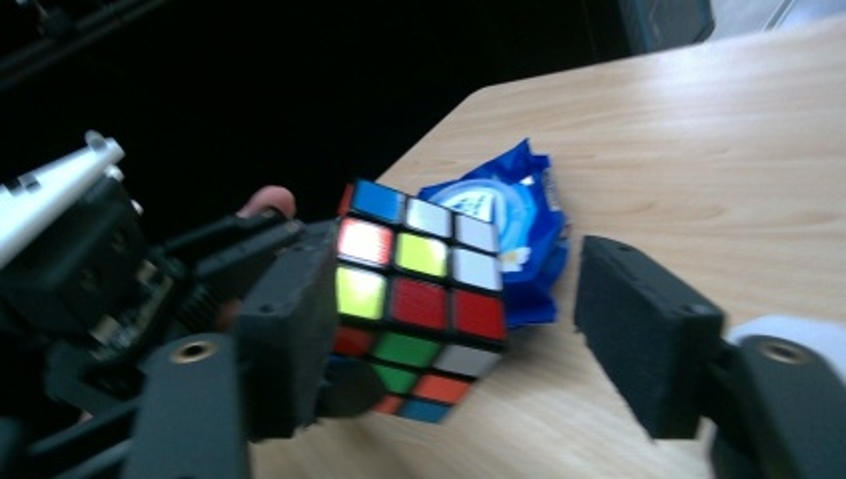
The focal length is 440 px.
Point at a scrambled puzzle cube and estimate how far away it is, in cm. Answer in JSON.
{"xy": [418, 278], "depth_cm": 13.4}
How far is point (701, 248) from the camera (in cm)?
25.0
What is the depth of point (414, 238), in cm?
14.3
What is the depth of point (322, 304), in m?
0.082
